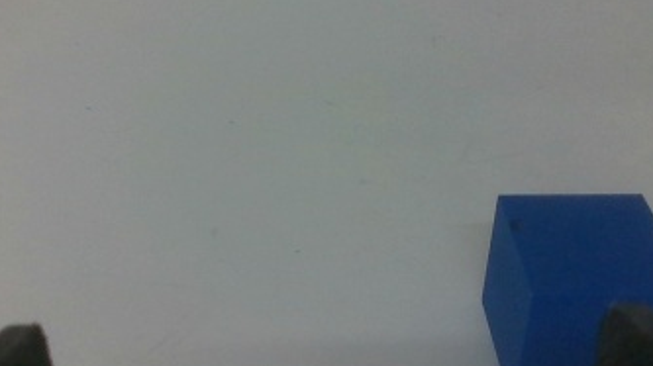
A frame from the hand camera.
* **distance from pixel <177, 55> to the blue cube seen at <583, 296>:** 0.301 metres
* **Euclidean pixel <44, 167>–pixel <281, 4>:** 0.211 metres
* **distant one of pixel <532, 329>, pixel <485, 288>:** Pixel <485, 288>
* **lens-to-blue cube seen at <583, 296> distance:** 0.269 metres
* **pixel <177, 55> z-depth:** 0.500 metres
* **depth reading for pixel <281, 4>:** 0.559 metres
